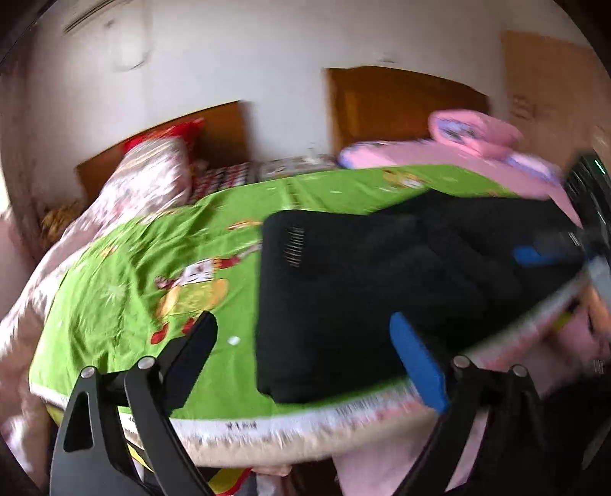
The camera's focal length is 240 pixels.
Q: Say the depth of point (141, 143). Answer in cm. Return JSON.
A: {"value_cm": 108.7}
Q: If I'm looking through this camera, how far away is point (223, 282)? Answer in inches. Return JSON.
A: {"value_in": 10.8}
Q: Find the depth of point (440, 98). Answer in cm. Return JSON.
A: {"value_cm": 137.4}
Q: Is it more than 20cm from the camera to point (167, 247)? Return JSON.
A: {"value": true}
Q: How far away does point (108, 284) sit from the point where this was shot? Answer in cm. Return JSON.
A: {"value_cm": 26.5}
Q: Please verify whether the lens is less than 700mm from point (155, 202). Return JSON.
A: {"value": false}
